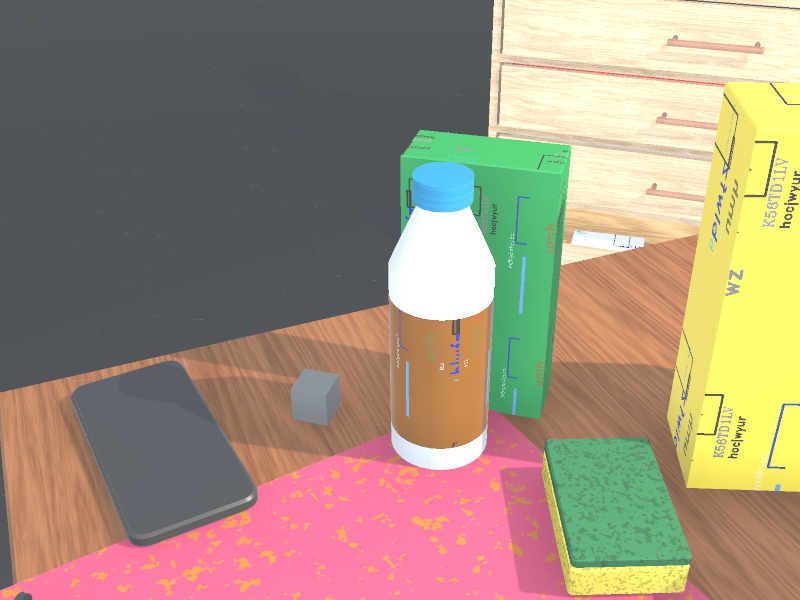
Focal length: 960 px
(1) Let me know how far beyond the bottle @ 440,323 pixel 618,124 sits along the viewing direction.
Solution: 117.1 centimetres
(2) Let me know how far beyond the sponge @ 613,517 the block @ 315,396 sits along the viewing direction.
Solution: 9.3 centimetres
(3) Let me know how far beyond the phone @ 161,452 pixel 188,290 sits along the viewing direction.
Solution: 150.6 centimetres
(4) Let me know how far beyond pixel 505,400 pixel 611,11 sits along the viewing direction.
Solution: 99.2 centimetres
